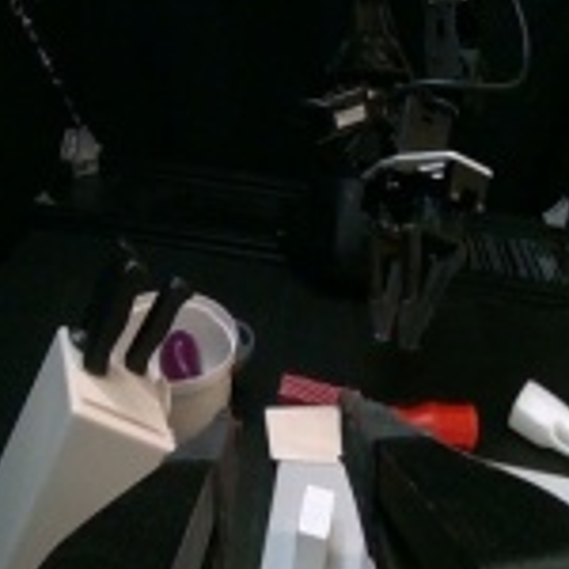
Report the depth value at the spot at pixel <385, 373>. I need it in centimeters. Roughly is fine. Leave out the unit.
62
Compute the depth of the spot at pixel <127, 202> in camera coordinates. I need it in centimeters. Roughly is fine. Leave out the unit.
88
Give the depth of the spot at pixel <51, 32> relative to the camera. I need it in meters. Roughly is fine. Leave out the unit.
0.87
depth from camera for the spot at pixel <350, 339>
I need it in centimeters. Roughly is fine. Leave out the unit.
67
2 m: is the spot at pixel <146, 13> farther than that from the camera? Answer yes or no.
no
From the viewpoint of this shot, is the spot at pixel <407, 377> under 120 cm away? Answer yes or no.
yes
